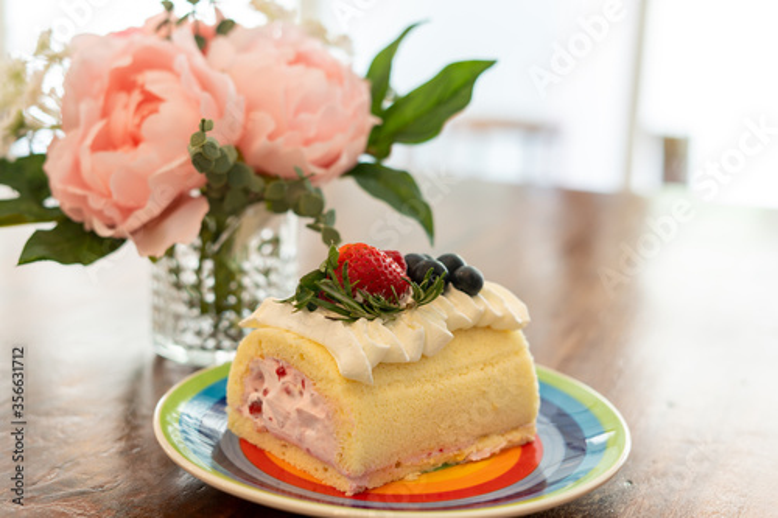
### From the yellow cake crust at pixel (402, 405), how far is the red strawberry at pixel (372, 271)? Measure in meters. No need to be exact.
0.05

### How much distance separates the camera from the whipped cream swirl? Measure in meters. No need to be exact.
0.50

### How far off is the yellow cake crust from whoever took this picture? Measure in meters. No need to be exact.
0.50

